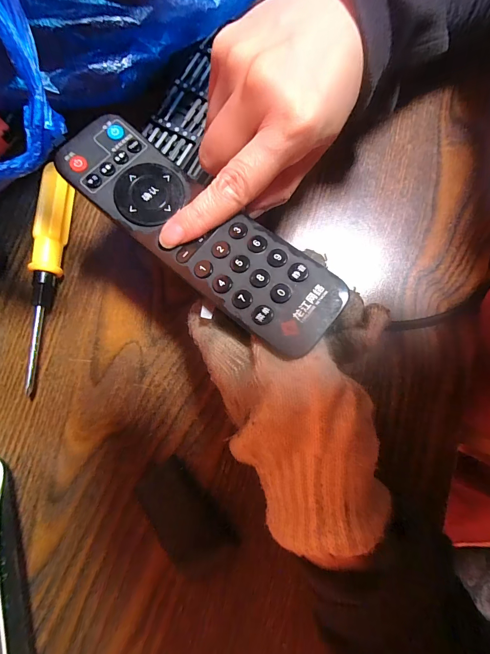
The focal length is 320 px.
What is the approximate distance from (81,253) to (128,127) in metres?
0.10

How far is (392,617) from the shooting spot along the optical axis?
191mm

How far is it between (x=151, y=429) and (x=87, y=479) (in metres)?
0.05

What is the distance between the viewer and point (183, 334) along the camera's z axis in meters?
0.22

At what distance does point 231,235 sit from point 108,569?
0.21m

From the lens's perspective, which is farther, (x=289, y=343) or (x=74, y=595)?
(x=74, y=595)

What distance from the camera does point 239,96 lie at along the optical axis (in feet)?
0.45

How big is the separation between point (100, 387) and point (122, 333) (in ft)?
0.13

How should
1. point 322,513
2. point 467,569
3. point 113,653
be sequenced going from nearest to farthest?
point 322,513 < point 113,653 < point 467,569

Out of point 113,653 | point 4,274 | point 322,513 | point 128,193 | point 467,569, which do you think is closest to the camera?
point 322,513

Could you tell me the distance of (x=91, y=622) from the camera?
19.1 centimetres

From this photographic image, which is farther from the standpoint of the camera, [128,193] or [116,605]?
[116,605]

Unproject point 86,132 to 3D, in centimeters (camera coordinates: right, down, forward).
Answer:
(-8.1, -9.8, 16.3)

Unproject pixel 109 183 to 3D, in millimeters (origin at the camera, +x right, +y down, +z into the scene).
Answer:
(-67, -71, 159)

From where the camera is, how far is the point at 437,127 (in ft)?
0.82

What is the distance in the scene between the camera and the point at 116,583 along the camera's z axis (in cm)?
19.5

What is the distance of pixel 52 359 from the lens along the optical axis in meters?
0.22

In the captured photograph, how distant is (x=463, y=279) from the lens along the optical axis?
0.749ft

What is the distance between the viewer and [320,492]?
0.408 ft

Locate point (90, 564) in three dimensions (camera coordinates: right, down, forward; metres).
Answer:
(-0.095, 0.146, 0.197)

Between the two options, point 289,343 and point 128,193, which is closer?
point 289,343

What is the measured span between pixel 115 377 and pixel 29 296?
86 mm

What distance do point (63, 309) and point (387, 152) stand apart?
10.53 inches
